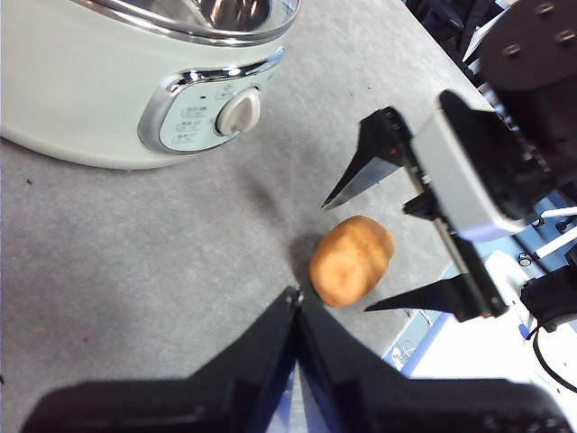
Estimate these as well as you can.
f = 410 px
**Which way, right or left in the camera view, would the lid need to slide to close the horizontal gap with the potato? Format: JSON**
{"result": "right"}

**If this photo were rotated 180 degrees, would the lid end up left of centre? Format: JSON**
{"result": "no"}

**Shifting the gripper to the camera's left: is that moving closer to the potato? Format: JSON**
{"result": "no"}

